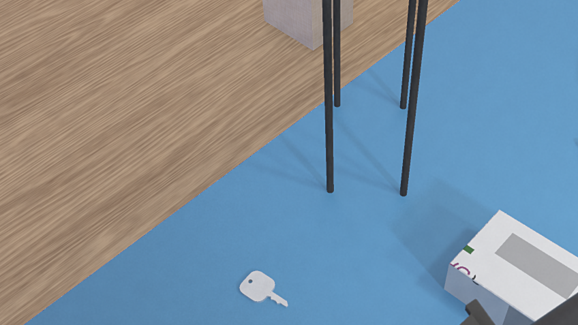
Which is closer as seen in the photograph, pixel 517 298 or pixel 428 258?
pixel 517 298

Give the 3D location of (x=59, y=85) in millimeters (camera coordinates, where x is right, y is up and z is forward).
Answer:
(-608, 204, 1915)

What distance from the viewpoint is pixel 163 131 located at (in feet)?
5.845

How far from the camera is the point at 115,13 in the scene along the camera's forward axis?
2.108 meters

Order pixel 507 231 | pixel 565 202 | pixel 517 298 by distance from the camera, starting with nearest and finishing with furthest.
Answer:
pixel 517 298, pixel 507 231, pixel 565 202

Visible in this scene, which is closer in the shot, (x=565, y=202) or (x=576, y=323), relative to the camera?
(x=576, y=323)

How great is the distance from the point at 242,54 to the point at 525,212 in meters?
1.373

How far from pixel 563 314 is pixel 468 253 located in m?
0.302

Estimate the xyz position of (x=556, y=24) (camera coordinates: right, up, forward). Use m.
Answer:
(0.314, 0.162, 0.848)

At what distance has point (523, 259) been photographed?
592mm

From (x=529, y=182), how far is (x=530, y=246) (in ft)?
0.375

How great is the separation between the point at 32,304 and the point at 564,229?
3.783 ft

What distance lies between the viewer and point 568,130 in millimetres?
738

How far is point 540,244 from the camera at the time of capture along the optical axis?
0.600 meters

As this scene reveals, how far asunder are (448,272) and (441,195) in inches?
4.26

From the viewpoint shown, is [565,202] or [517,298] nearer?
[517,298]

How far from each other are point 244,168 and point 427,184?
7.18 inches

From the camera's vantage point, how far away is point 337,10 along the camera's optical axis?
681mm

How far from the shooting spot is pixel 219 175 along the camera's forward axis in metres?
1.679

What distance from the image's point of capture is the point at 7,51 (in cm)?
202.0

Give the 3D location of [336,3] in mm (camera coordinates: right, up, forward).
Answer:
(44, 149, 675)

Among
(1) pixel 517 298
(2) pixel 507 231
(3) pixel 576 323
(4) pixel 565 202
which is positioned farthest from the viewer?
(4) pixel 565 202

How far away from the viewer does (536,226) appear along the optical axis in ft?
2.174
